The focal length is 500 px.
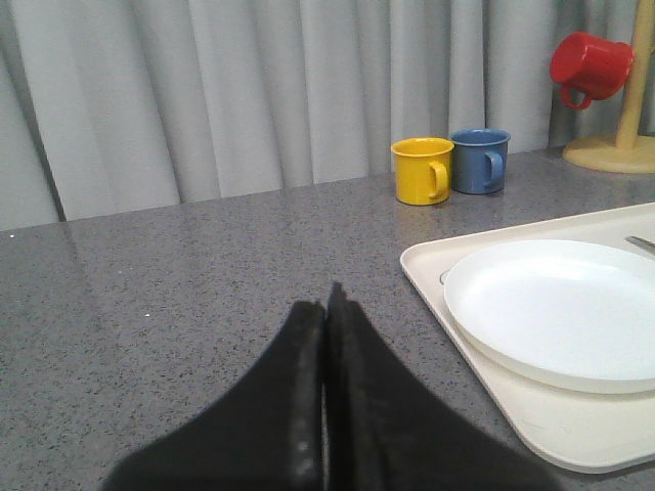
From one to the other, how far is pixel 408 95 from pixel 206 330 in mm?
455

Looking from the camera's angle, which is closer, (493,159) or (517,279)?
(517,279)

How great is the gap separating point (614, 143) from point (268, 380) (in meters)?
0.802

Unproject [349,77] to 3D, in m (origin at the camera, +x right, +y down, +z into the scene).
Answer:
(0.029, -0.202, 0.698)

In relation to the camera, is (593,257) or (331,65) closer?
(593,257)

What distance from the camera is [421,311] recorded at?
424 millimetres

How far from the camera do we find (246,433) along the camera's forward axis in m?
0.065

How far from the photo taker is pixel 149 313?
1.507 feet

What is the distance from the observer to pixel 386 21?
694 mm

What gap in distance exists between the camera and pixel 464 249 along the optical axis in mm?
511

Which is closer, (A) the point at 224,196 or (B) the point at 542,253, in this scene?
(B) the point at 542,253

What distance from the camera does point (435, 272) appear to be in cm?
47.7

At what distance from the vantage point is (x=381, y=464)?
62 millimetres

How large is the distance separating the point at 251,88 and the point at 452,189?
30.2 centimetres

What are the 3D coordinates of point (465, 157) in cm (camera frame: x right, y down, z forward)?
(17.2, -8.3, 63.2)

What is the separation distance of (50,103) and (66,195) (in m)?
0.122

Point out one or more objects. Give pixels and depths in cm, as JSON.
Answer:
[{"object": "tray", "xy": [532, 411], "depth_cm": 31.2}]

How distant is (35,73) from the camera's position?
0.616m
